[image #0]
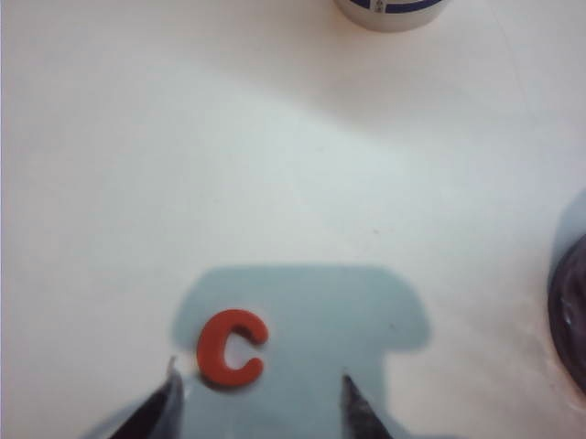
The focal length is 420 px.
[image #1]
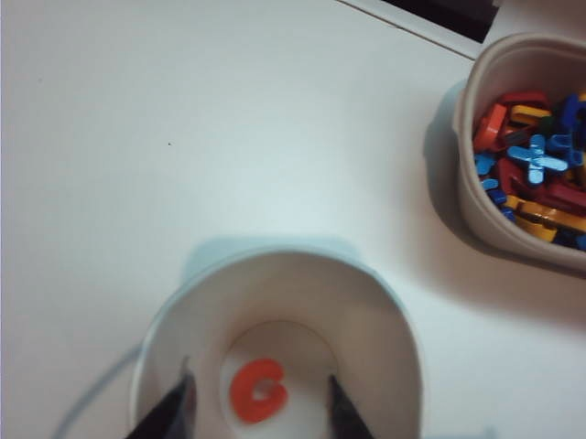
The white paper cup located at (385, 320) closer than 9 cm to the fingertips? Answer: yes
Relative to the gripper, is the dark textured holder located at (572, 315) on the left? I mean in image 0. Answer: no
